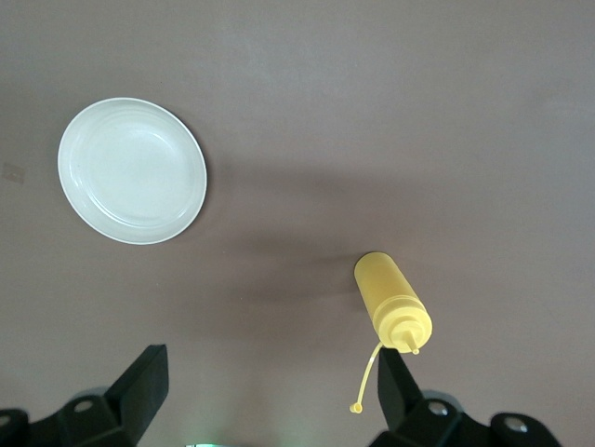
What is the position of the yellow squeeze bottle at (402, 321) expressed in the camera frame? Axes: x right, y down, z forward. Answer in mm.
(112, 106, 394)
